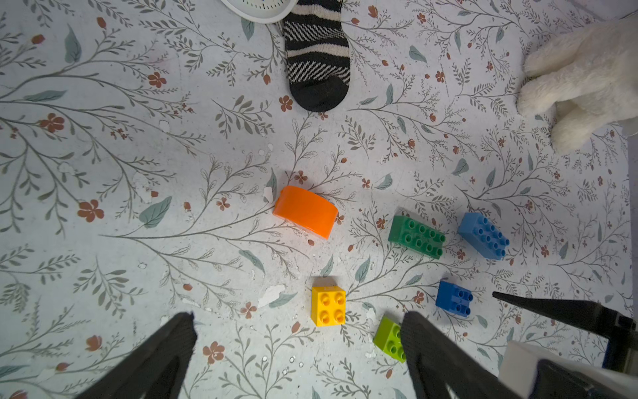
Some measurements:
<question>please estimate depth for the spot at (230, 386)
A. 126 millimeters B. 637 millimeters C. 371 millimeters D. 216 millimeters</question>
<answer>D</answer>
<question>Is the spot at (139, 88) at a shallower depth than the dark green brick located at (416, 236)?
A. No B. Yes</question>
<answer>B</answer>
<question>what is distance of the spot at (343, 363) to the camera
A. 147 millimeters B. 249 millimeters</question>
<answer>B</answer>
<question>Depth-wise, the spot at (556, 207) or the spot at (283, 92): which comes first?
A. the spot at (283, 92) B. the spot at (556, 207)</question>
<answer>A</answer>
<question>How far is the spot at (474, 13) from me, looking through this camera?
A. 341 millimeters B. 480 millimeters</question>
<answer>A</answer>
